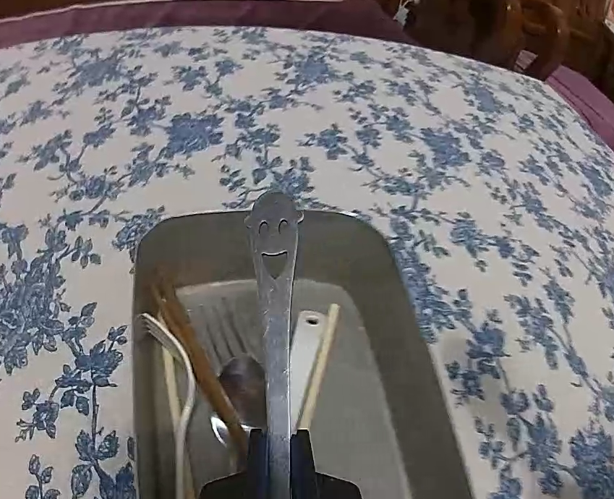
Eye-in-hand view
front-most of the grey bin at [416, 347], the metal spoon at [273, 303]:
The metal spoon.
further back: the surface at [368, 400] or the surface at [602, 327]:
The surface at [602, 327].
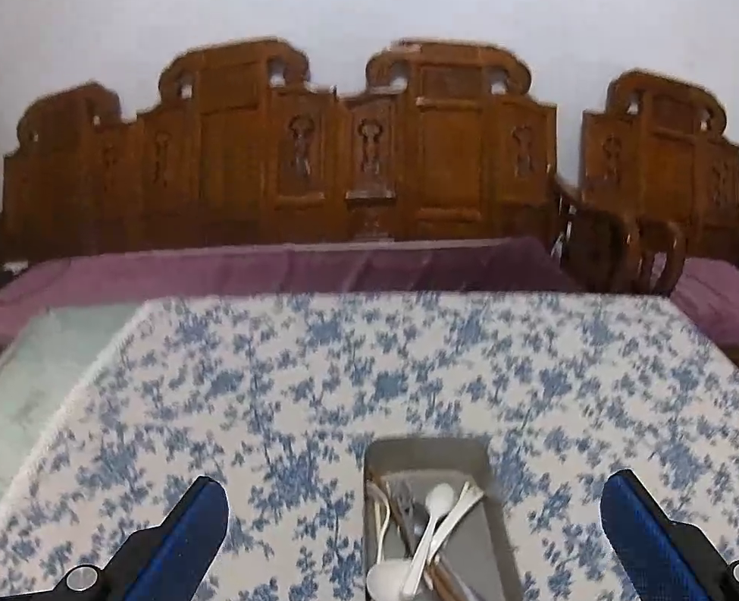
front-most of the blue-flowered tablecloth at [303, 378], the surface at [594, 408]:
The surface at [594, 408].
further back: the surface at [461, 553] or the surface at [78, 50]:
The surface at [78, 50].
